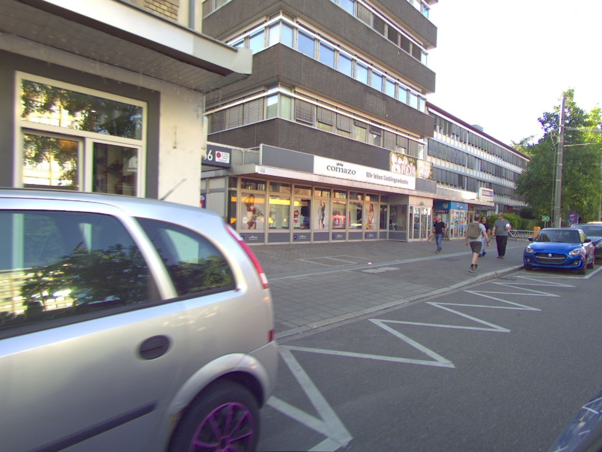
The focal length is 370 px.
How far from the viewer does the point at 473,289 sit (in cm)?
878

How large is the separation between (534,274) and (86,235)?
1299 cm

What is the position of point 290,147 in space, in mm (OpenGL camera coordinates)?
(-452, 3213, -15925)

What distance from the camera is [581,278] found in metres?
10.9

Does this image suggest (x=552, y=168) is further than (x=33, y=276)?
Yes

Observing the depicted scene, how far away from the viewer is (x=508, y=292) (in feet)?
27.7

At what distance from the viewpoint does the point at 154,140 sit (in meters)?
6.12

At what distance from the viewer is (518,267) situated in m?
13.0

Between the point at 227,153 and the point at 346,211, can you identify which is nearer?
the point at 227,153

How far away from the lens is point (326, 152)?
696 inches

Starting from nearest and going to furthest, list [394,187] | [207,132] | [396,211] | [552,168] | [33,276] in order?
[33,276], [207,132], [394,187], [396,211], [552,168]

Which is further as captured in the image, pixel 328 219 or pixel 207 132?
pixel 328 219

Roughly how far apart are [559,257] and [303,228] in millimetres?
10019

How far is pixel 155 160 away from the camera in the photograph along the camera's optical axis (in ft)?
20.2

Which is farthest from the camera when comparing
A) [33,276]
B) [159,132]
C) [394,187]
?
[394,187]

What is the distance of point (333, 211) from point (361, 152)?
130 inches

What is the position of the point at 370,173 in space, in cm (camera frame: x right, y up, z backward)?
(353, 259, -1921)

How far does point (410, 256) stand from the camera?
48.5ft

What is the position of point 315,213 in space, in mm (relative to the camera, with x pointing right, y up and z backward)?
(735, 582, -18480)

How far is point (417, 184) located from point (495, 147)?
5123 cm

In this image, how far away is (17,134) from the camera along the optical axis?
15.9 feet

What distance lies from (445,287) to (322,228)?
10.3 meters

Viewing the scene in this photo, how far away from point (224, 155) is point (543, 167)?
3578 centimetres
